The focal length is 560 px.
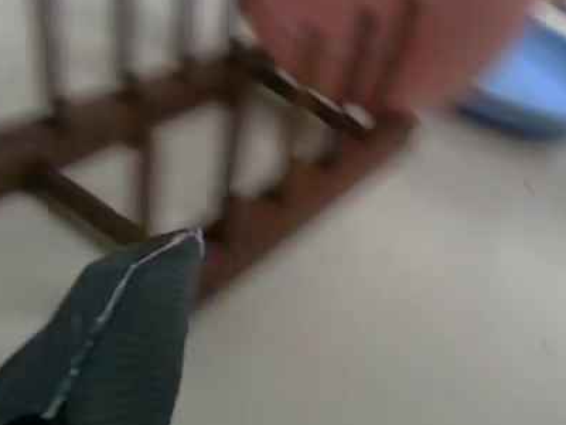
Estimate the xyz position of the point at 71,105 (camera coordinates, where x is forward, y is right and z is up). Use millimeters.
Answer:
(254, -92, 47)

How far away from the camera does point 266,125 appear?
0.31m

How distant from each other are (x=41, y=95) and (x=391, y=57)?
171 mm

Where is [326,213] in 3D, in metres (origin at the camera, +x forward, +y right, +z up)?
(0.263, 0.021, 0.000)

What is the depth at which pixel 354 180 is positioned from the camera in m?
0.27

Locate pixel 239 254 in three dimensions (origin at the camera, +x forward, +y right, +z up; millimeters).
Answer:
(210, -15, -15)

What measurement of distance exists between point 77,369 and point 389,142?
0.24 m

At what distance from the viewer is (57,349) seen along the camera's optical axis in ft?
0.21

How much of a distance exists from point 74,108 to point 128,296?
203 millimetres

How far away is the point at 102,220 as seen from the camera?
0.22m

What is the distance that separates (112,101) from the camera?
0.869 ft

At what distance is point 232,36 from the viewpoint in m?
0.33

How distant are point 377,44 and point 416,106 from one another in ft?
0.13

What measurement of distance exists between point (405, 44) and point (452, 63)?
2.3 cm

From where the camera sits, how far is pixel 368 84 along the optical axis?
0.28 m

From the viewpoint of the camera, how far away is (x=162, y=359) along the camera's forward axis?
3.29 inches

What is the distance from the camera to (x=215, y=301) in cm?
21.4

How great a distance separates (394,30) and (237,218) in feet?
0.39
